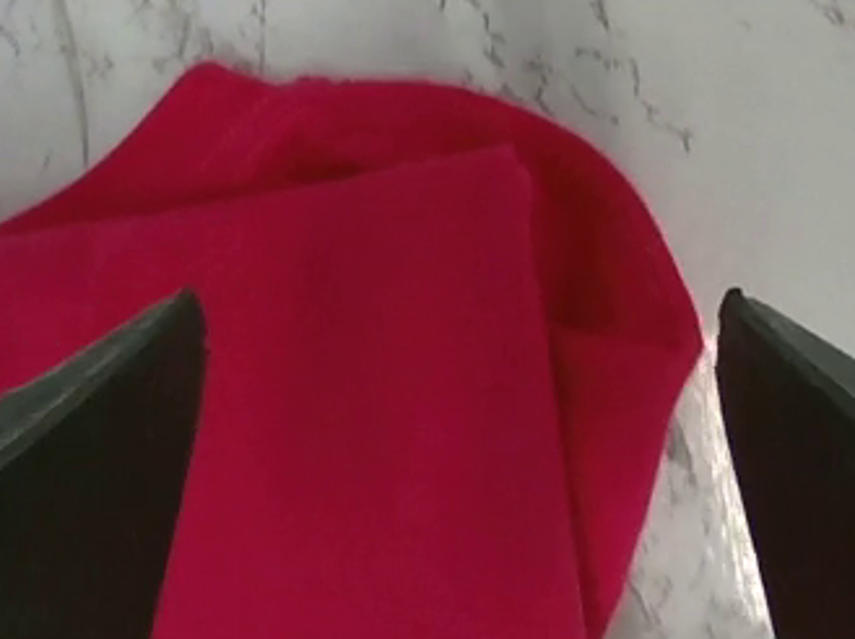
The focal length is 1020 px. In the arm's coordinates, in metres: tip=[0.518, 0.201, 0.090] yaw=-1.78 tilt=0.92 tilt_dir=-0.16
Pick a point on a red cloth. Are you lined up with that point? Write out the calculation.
Red cloth: at (456, 333)
Spot straight below the gripper: (473, 305)
Error right in the picture ≈ -0.004 m
Error up in the picture ≈ -0.006 m
Picture right, in the arm's axes = (cos(yaw), sin(yaw)) = (cos(-1.78), sin(-1.78)) = (-0.208, -0.978)
Picture up, in the arm's axes = (-sin(yaw), cos(yaw)) = (0.978, -0.208)
Move = error right × picture right + error up × picture up = -0.004 × (-0.208, -0.978) + (-0.006) × (0.978, -0.208) = (-0.005, 0.005) m
Target = tip + move = (0.518, 0.201) + (-0.005, 0.005) = (0.513, 0.206) m
Distance to move = √((-0.005)² + 0.005²) = 0.007 m
Lined up (within 0.02 m)? 0.007 < 0.02, so yes
